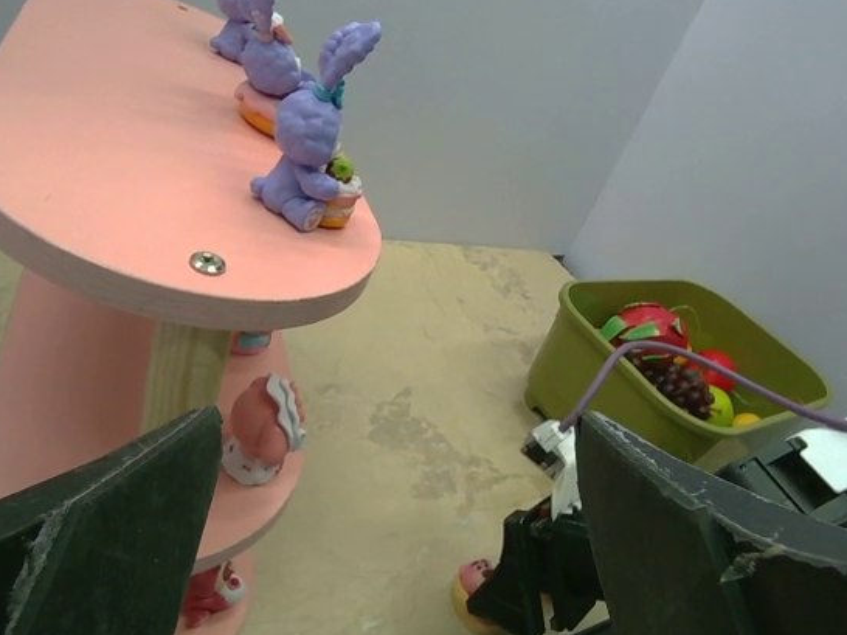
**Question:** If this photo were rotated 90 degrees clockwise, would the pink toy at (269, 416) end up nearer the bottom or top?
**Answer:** top

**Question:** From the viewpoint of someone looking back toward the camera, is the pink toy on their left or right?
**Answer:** right

